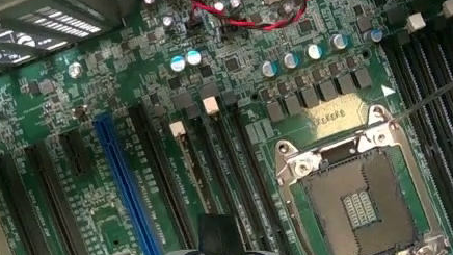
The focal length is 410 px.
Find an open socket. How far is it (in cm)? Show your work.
Position in the image: (365, 208)
Edges: (294, 225), (422, 178)
Apparent span = √((422 - 294)² + (225 - 178)²) = 136 px
Actual span ≈ 7.7 cm
Distance from the camera = focal length × actual span / apparent span = 410 × 7.7 / 136 = 23.2 cm
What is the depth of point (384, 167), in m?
0.23
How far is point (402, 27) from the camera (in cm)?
22.8
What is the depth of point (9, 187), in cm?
22.4
